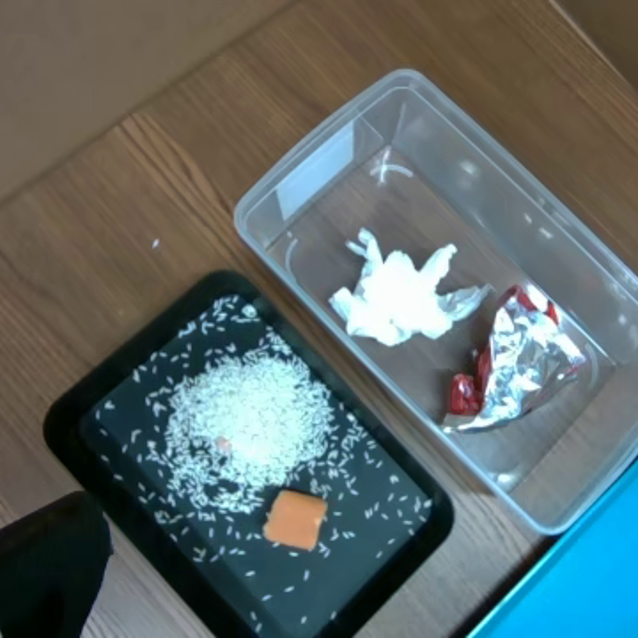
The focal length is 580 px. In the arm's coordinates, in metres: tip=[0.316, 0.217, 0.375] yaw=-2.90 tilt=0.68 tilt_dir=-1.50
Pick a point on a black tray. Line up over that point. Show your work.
Black tray: at (330, 587)
Going straight down, the gripper lands at: (314, 458)
Offset right in the picture ≈ 0.016 m
Offset up in the picture ≈ -0.099 m
Picture right, in the arm's axes = (cos(yaw), sin(yaw)) = (cos(-2.90), sin(-2.90)) = (-0.971, -0.239)
Picture up, in the arm's axes = (-sin(yaw), cos(yaw)) = (0.239, -0.971)
Move = offset right × picture right + offset up × picture up = 0.016 × (-0.971, -0.239) + (-0.099) × (0.239, -0.971) = (-0.039, 0.092) m
Target = tip + move = (0.316, 0.217) + (-0.039, 0.092) = (0.277, 0.309) m
Length of the move = √((-0.039)² + 0.092²) = 0.100 m
Lined up already (within 0.02 m)? 0.100 ≥ 0.02, so no
